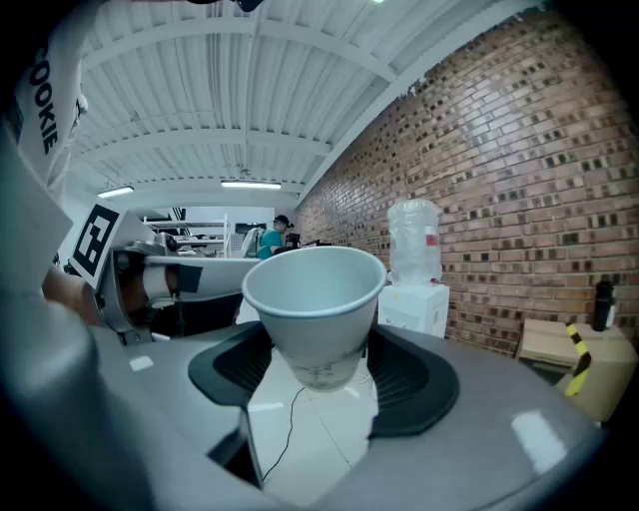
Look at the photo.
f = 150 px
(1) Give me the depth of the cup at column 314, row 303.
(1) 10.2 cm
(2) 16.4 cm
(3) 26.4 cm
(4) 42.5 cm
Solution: 1
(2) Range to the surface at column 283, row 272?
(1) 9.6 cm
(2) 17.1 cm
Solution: 1
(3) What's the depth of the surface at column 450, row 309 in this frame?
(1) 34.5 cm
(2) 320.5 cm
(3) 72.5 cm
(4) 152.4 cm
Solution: 3
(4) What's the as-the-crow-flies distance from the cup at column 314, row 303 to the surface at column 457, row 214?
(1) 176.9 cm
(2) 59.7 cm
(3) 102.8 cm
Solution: 3
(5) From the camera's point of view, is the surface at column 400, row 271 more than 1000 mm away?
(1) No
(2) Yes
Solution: 1
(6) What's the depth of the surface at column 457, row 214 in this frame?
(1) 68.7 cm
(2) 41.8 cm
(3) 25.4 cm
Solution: 1
